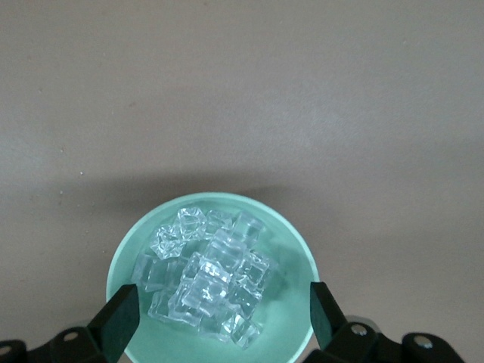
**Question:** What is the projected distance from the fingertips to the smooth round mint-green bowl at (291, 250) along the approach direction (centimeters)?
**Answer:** about 3.3 centimeters

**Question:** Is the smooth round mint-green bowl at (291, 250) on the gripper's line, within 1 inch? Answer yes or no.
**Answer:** no

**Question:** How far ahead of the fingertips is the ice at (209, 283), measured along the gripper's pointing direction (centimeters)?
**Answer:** about 4.5 centimeters

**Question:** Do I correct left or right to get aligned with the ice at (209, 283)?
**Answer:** left

